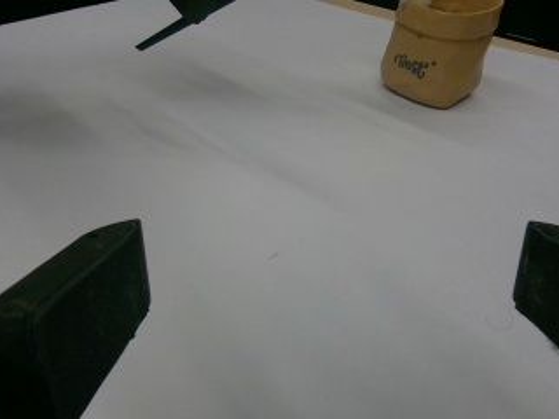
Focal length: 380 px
Check whether the distance from the camera to the tan pouch @ (439, 53) is below 400 mm. -> Yes.
Tell me which of pixel (357, 161) and pixel (245, 402) is more distant from the lens. -> Pixel (357, 161).
Let me check the distance from the tan pouch @ (439, 53) to pixel (357, 161). -> 111 mm.
